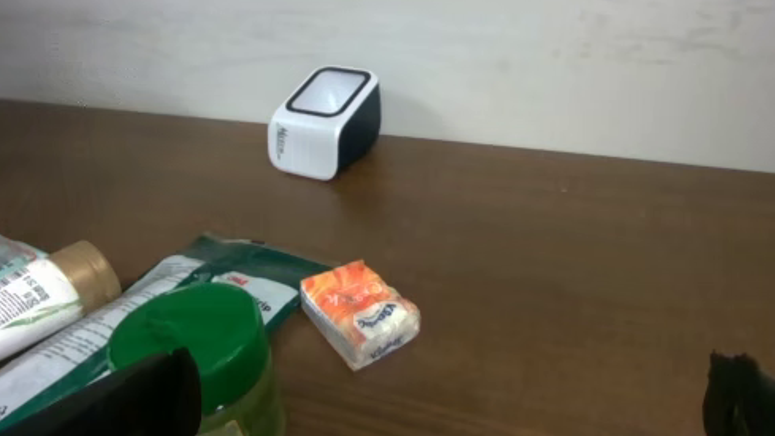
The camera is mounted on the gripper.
**distance left right from fingers to the gold cap at <81, 262>, in m? Positive means right.**
-0.243

**What is the projected distance from the fingertips to the gold cap at <81, 262> along the approach direction, in m?**
0.223

